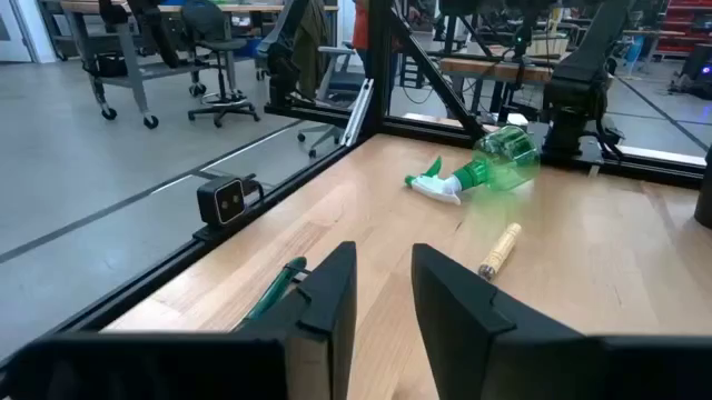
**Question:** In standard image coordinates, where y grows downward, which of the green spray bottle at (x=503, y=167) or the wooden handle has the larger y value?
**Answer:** the wooden handle

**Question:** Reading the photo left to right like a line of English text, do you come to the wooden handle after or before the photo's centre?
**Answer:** after

